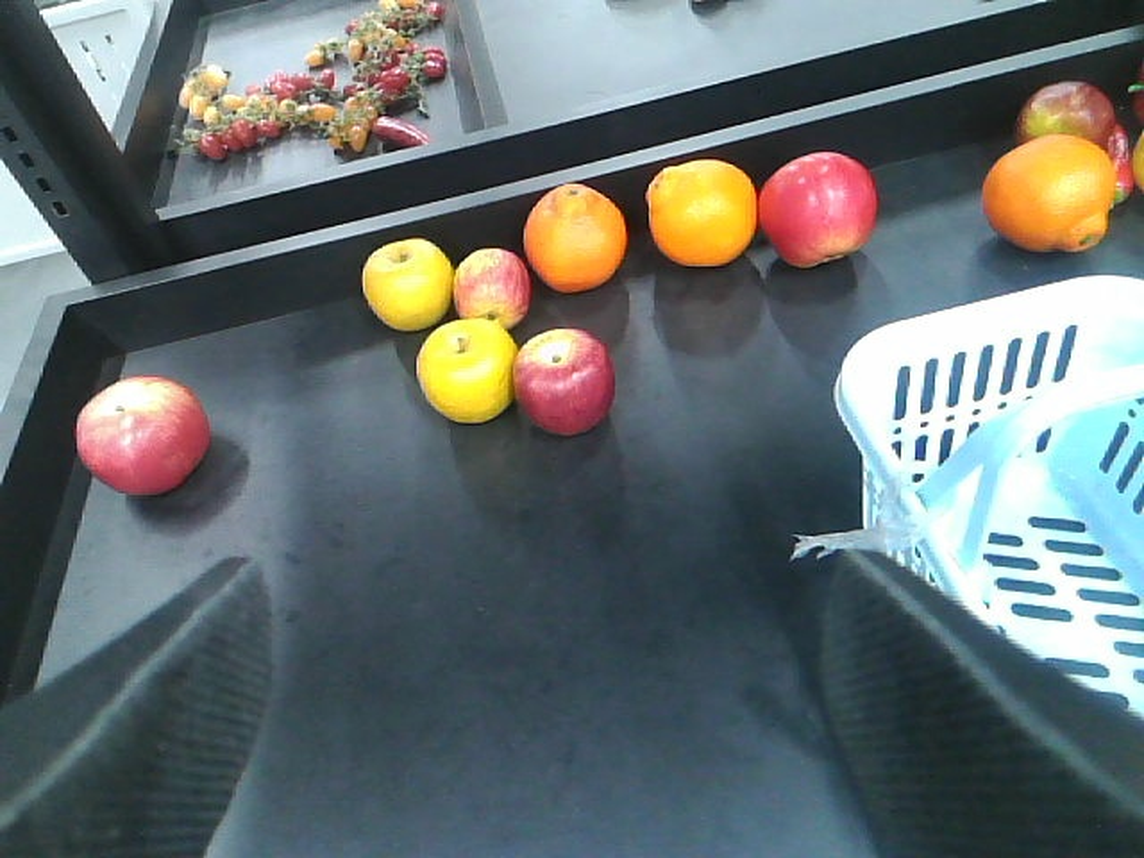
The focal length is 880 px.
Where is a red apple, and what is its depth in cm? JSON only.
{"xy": [145, 428], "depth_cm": 66.2}
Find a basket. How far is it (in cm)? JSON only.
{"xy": [932, 385], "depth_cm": 54.1}
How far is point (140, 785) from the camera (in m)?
0.075
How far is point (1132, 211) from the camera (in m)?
0.736
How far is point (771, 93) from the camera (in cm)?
88.9
